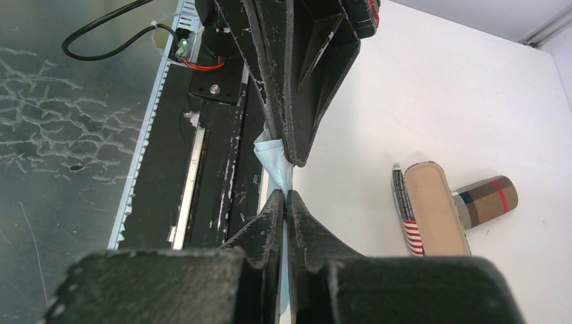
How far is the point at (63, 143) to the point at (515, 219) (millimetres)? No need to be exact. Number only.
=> 699
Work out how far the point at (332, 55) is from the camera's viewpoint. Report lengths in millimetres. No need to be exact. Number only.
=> 164
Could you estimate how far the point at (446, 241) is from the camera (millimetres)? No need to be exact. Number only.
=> 414
